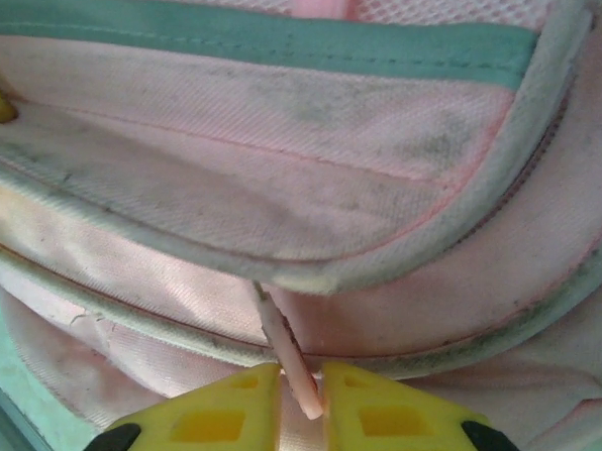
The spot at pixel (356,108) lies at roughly 8 cm from the camera.
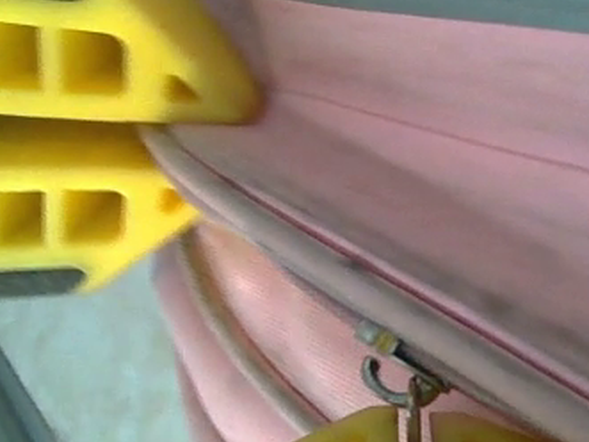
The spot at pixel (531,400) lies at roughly 7 cm from the camera.
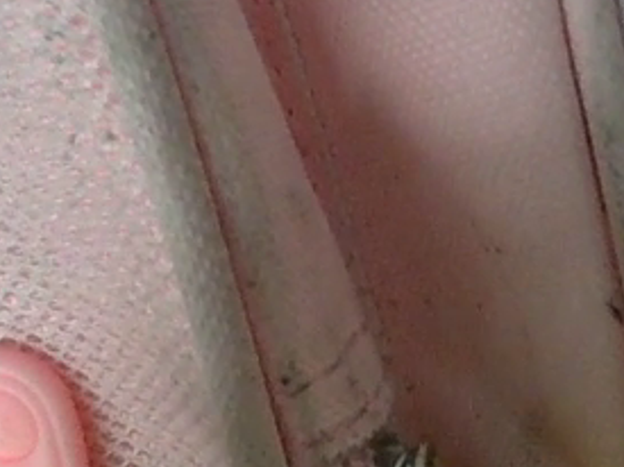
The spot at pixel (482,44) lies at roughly 8 cm from the camera.
